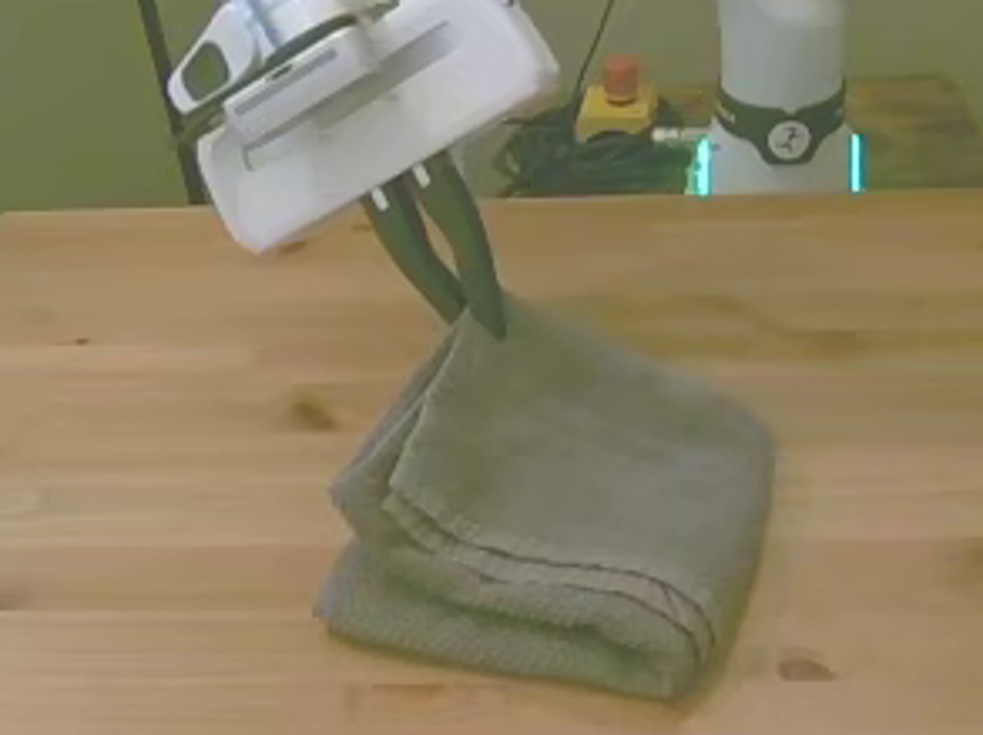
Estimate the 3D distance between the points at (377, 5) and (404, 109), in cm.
5.4
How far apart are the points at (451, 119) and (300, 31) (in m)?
0.085
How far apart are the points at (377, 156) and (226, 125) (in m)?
0.085
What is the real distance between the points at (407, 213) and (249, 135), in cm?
9.5
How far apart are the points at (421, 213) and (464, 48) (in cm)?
9.0
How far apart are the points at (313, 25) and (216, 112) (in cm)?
8.1
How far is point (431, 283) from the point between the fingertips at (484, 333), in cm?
4.0
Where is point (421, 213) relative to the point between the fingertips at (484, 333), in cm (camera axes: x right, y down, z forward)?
-3.2, -6.4, -1.6
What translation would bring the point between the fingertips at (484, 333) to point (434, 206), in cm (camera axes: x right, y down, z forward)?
-2.5, -6.7, -1.8
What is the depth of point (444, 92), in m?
0.669
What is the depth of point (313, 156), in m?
0.695
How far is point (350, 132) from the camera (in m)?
0.687
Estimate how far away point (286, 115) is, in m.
0.698
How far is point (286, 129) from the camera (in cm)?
69.9
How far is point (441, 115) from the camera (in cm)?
67.1
